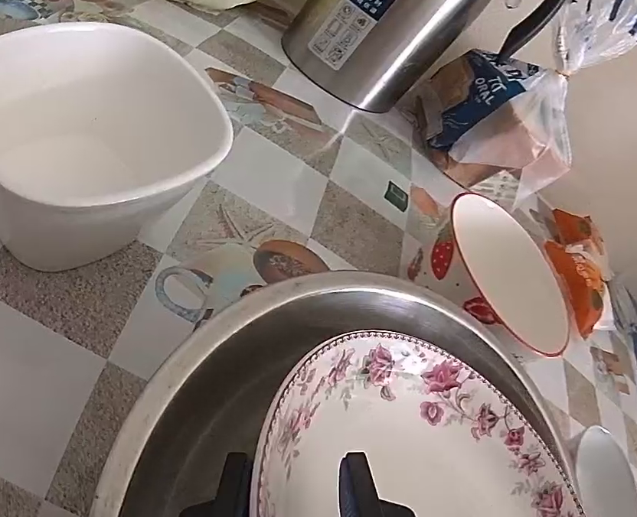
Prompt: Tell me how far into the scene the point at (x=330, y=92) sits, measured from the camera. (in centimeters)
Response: 40 centimetres

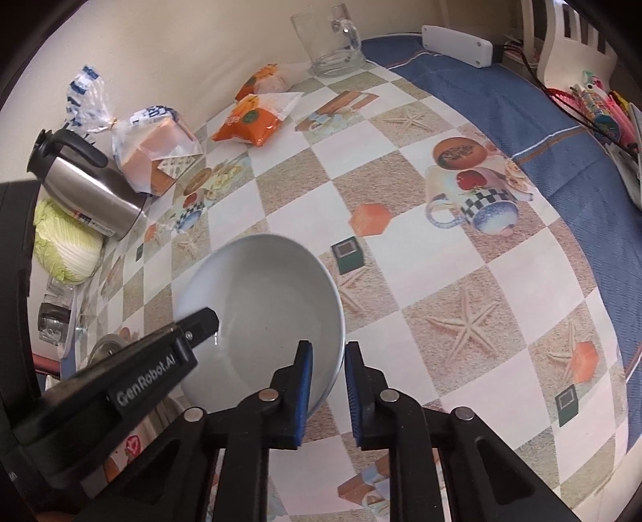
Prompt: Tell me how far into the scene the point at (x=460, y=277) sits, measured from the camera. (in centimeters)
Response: 14 centimetres

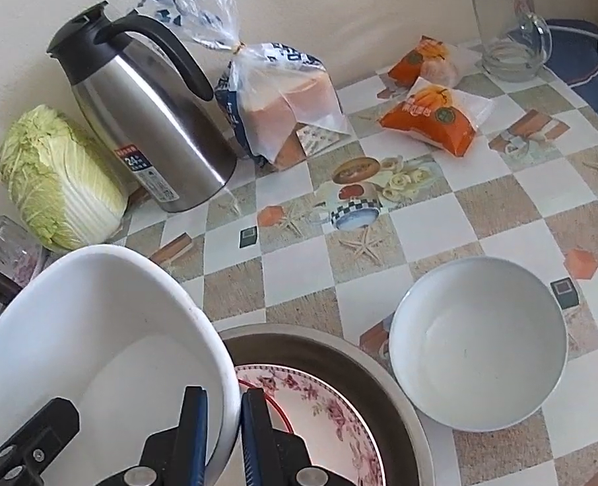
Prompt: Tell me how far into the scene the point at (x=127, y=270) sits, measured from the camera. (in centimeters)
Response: 14 centimetres

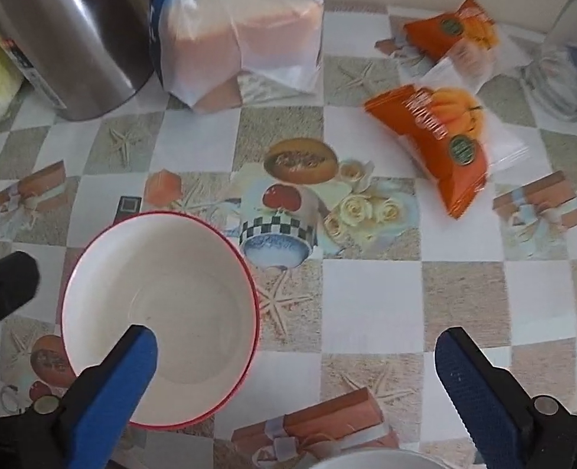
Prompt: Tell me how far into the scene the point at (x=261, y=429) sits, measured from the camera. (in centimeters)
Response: 21 centimetres

